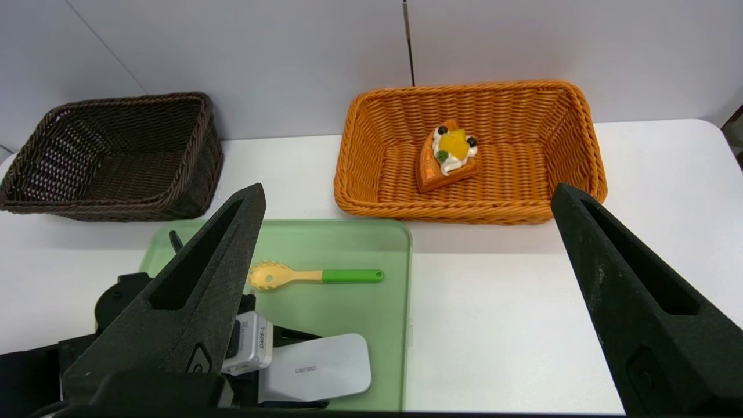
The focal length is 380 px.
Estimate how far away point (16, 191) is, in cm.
53.9
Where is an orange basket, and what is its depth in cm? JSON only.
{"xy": [581, 105], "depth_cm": 44.9}
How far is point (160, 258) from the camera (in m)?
0.539
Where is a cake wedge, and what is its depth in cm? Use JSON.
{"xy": [448, 157], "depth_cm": 46.8}
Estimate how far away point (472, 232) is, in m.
0.480
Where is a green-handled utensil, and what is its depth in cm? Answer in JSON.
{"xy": [316, 275], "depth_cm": 46.9}
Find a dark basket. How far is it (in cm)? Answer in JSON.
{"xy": [191, 110], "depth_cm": 56.7}
